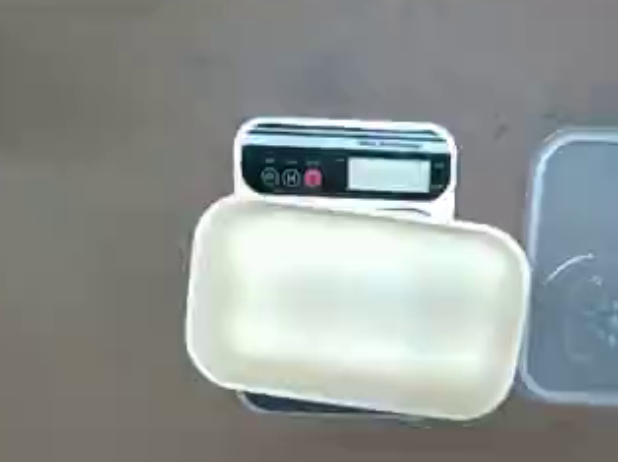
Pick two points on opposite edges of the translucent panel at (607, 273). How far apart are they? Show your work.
True size ≈ 19.5 cm
Opposite edges: (599, 406), (616, 129)
Size in the image = sqrt((616 - 599)^2 + (406 - 129)^2) = 278 px
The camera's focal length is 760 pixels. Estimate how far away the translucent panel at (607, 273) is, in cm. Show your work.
Distance = focal length * true size / size in the image = 760 * 19.5 / 278 = 53.3 cm
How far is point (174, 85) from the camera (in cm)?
51.5
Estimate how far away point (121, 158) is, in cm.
52.6
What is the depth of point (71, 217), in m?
0.54
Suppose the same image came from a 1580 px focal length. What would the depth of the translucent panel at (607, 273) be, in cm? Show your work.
Distance = focal length * true size / size in the image = 1580 * 19.5 / 278 = 110.8 cm
